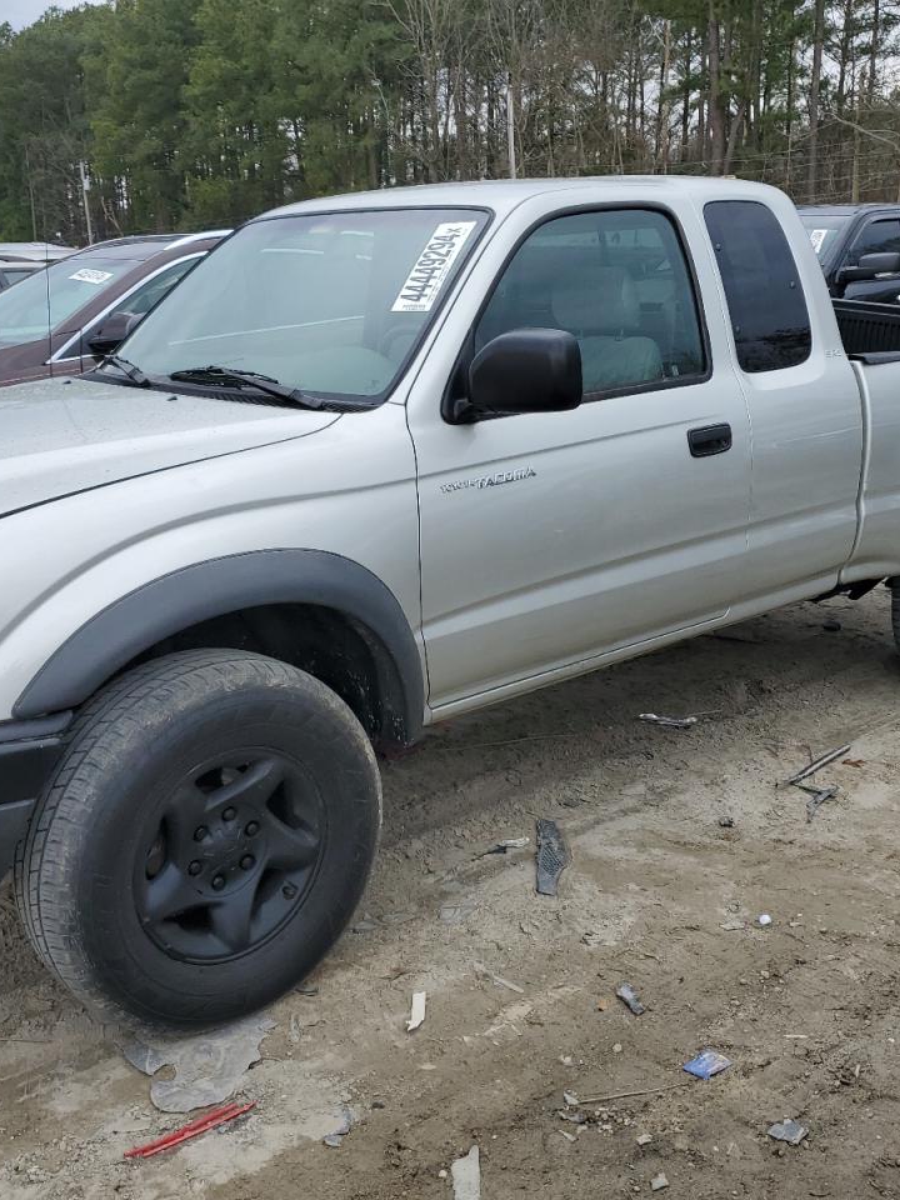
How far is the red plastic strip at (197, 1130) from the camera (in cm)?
290.4
